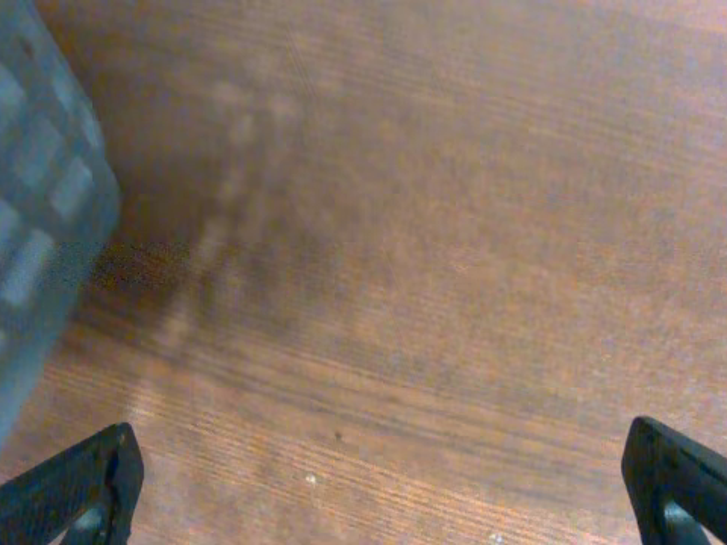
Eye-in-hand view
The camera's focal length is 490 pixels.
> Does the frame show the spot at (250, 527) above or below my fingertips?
In the frame, the spot at (250, 527) is below the fingertips.
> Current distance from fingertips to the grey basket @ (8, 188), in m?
About 0.153 meters from the grey basket @ (8, 188).
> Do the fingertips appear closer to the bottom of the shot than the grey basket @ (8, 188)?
Yes.
